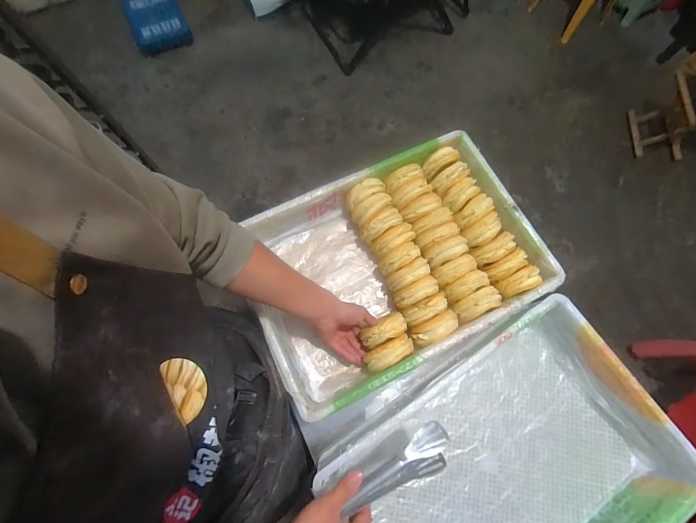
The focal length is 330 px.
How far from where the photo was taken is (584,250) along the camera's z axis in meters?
1.66

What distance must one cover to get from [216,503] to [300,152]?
1785 mm

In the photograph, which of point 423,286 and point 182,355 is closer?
point 182,355

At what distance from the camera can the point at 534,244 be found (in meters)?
0.70

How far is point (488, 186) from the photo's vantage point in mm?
748

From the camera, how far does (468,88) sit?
2.08m

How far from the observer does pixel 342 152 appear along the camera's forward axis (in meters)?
1.94

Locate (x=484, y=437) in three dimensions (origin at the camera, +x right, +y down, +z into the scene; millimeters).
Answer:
(284, 366, 686)

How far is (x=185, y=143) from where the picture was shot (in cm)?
182.7

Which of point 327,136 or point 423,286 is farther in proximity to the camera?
point 327,136

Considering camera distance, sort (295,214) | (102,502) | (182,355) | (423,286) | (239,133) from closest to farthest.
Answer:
1. (102,502)
2. (182,355)
3. (423,286)
4. (295,214)
5. (239,133)

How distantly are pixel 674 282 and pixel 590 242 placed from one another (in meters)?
0.47

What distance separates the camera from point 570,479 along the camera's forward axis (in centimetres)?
67.5

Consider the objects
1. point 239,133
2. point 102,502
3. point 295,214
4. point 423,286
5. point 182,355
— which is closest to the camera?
point 102,502

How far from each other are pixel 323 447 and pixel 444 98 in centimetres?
213.7

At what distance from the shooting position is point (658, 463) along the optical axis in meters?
0.65

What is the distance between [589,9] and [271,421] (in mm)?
2829

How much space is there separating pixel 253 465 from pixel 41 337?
1.148ft

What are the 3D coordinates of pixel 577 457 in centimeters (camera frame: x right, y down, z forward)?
(48.1, 41.2, 68.9)

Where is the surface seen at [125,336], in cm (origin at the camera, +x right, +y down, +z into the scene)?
(-18.5, 6.2, 27.2)

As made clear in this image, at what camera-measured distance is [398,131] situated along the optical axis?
197.0 cm

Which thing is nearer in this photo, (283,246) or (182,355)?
(182,355)

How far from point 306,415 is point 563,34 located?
2.59m
